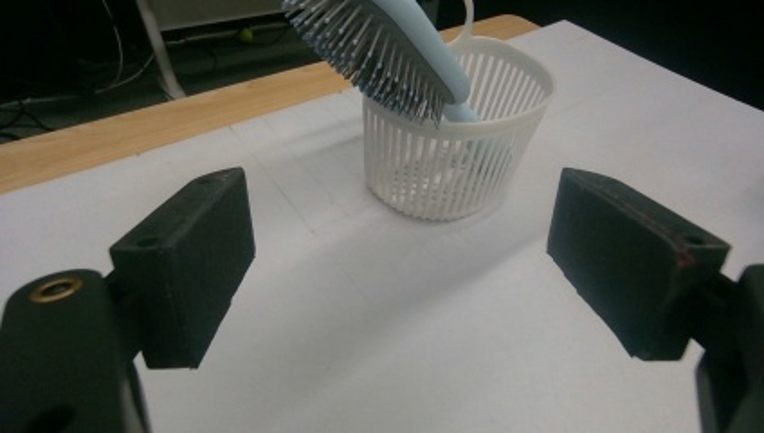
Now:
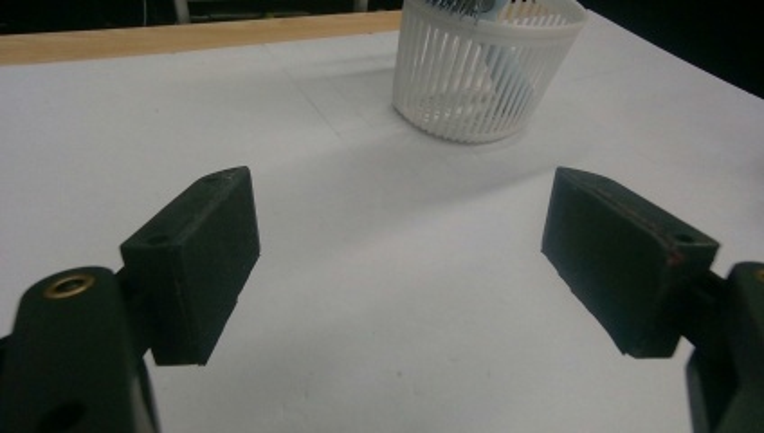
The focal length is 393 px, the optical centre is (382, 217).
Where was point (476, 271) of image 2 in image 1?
[463, 386]
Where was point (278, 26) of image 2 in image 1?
[246, 92]
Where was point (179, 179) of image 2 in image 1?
hidden
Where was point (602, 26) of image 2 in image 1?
[581, 37]
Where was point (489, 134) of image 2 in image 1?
[468, 209]
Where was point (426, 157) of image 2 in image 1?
[405, 246]
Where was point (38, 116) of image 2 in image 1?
[3, 263]
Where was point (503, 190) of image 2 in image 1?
[487, 274]
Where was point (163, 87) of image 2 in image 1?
[130, 201]
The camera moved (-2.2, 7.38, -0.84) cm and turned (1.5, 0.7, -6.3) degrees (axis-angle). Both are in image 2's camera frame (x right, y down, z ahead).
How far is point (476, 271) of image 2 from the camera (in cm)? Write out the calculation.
In image 1: (463, 386)
Lens distortion: small
Without the rotation = (463, 386) rotated by (-1.5, -0.7, 6.3) degrees = (439, 406)
Shift in y = 406 − 271 = 135 px
Pixels from centre = 406 − 217 = 189 px
Depth = (focal length × move down − pixels from centre × move ahead) ÷ shift = (393 × 7.38 − 189 × (-0.84)) ÷ 135 = (2900.34 − (-158.76)) ÷ 135 = 3059.1 ÷ 135 = 22.7 cm
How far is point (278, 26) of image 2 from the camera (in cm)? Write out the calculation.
In image 1: (246, 92)
Lens distortion: small
Without the rotation = (246, 92) rotated by (-1.5, -0.7, 6.3) degrees = (256, 88)
Shift in y = 88 − 26 = 62 px
Pixels from centre = 88 − 217 = -129 px
Depth = (focal length × move down − pixels from centre × move ahead) ÷ shift = (393 × 7.38 − (-129) × (-0.84)) ÷ 62 = (2900.34 − 108.36) ÷ 62 = 2791.98 ÷ 62 = 45.0 cm
